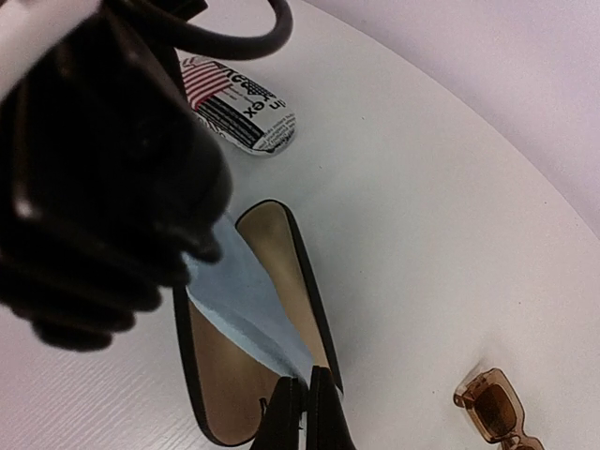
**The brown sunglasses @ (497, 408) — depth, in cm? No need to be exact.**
20 cm

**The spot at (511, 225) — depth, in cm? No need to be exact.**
33 cm

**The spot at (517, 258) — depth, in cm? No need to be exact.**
31 cm

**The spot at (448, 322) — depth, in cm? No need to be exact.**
26 cm

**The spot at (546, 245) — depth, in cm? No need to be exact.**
33 cm

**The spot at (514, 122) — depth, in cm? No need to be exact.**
41 cm

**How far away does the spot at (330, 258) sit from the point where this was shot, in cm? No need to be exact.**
27 cm

